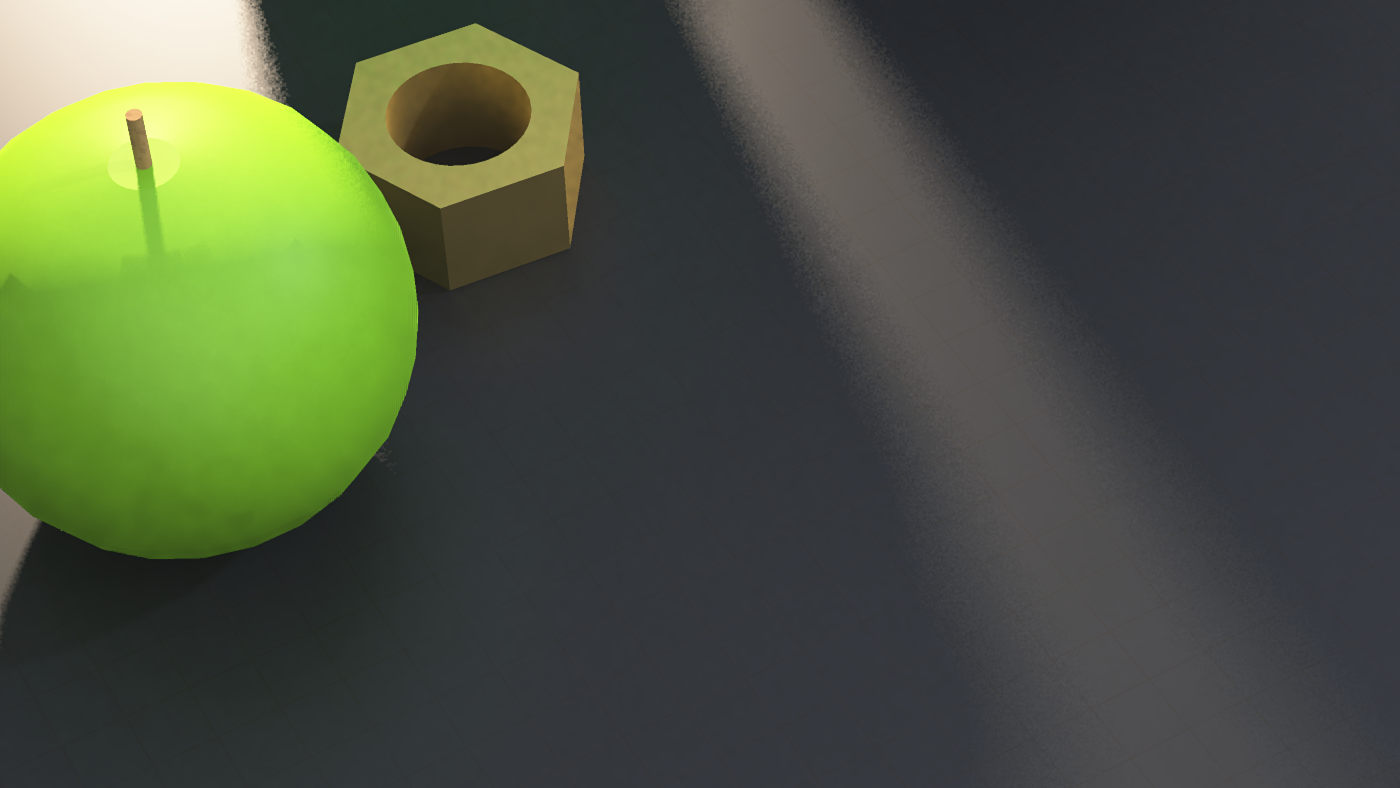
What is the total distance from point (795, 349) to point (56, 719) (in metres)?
0.136

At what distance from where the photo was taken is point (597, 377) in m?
0.566

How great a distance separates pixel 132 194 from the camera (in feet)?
1.642

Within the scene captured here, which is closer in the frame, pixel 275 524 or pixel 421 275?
pixel 275 524

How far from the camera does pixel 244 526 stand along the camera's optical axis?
1.691 feet

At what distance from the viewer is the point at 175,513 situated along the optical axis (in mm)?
508

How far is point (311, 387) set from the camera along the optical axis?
0.504 metres

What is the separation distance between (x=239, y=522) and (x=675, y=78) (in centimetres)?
14.0

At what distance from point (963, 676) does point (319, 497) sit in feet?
0.336

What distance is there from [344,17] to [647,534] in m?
0.134

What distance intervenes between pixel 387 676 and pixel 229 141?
8.6cm

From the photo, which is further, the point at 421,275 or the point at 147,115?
the point at 421,275

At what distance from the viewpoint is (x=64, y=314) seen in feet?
1.625

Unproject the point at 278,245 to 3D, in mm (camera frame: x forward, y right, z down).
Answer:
(501, -62, -22)

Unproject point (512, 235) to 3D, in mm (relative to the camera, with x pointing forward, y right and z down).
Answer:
(576, -32, -27)

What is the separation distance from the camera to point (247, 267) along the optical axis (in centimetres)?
49.8

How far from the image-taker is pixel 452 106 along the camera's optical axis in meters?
0.594

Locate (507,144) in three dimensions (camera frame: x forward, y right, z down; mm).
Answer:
(599, -34, -44)

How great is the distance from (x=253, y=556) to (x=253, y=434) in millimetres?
46

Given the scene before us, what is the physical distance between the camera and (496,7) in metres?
0.625
